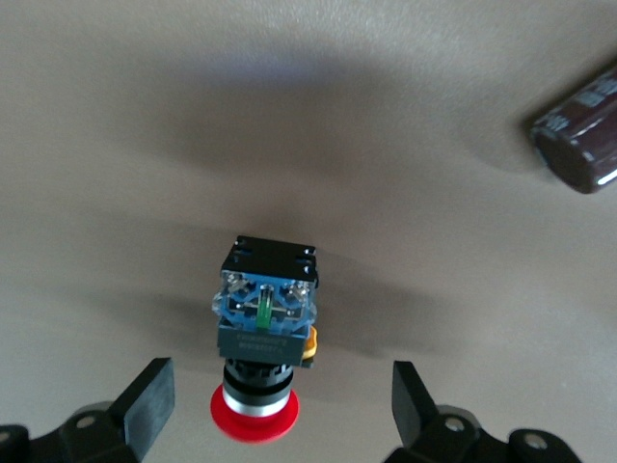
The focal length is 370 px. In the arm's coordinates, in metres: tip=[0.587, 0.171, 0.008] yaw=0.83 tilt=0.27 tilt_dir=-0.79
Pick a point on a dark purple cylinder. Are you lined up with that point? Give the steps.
Dark purple cylinder: at (575, 135)
Going straight down, the gripper lands at: (286, 368)
Gap right in the picture ~ 0.092 m
Gap up in the picture ~ 0.101 m
Picture right, in the arm's axes = (cos(yaw), sin(yaw)) = (cos(0.83), sin(0.83)) = (0.675, 0.738)
Picture up, in the arm's axes = (-sin(yaw), cos(yaw)) = (-0.738, 0.675)
Move = gap right * picture right + gap up * picture up = 0.092 * (0.675, 0.738) + 0.101 * (-0.738, 0.675) = (-0.012, 0.136) m
New position = tip + move = (0.587, 0.171) + (-0.012, 0.136) = (0.575, 0.307) m
Length of the move = sqrt((-0.012)**2 + 0.136**2) = 0.137 m
Lined up (within 0.02 m)? 0.137 >= 0.02, so no
